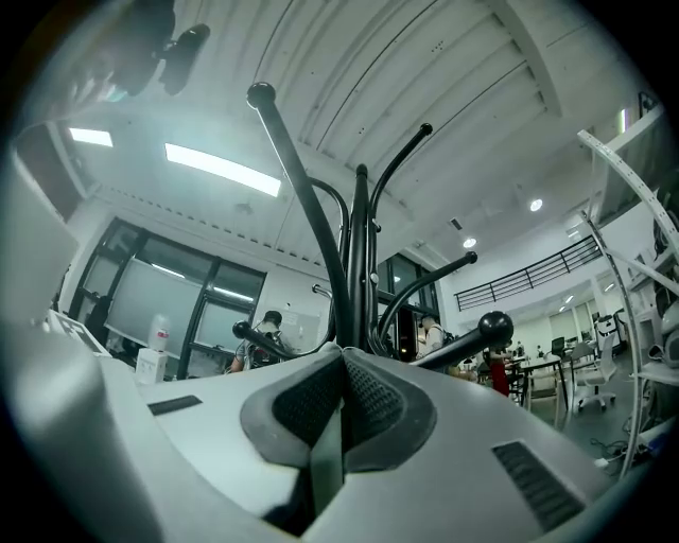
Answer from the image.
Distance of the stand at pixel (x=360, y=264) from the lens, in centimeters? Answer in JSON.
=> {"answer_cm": 18.3}
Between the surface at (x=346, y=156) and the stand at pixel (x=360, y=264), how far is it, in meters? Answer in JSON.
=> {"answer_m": 1.508}
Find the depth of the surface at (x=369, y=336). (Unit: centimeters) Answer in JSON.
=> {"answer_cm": 14.3}
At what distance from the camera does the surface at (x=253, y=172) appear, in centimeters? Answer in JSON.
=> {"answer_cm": 108.5}
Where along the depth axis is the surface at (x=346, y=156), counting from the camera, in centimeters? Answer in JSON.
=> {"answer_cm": 127.7}
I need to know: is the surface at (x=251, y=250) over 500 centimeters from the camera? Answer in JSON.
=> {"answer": false}
